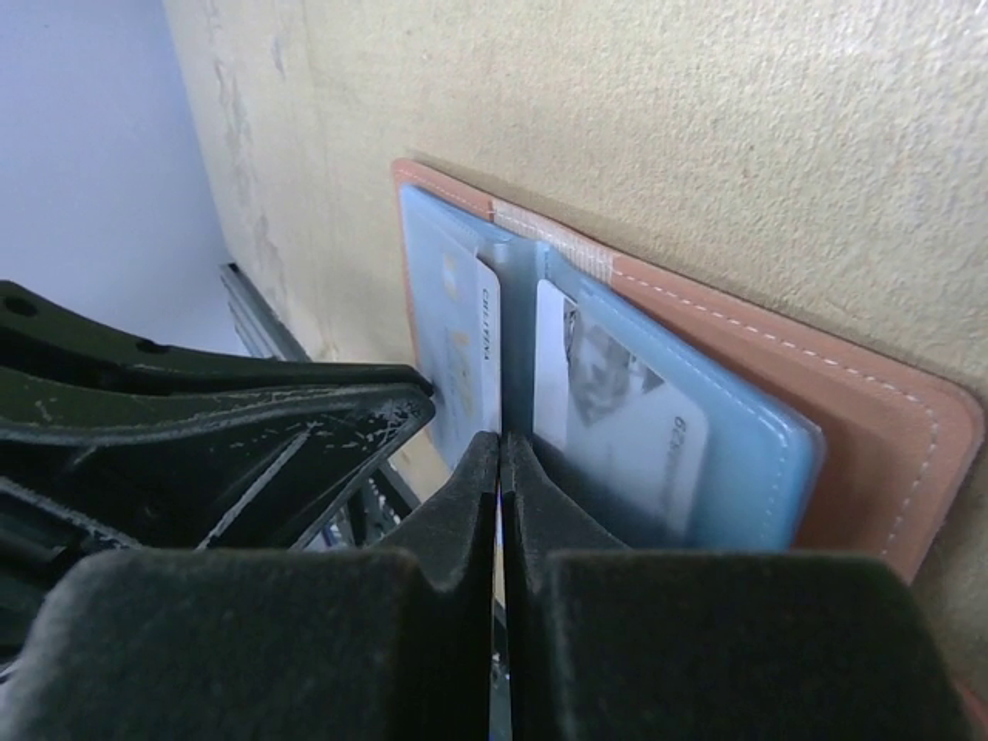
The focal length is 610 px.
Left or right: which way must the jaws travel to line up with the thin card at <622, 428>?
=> right
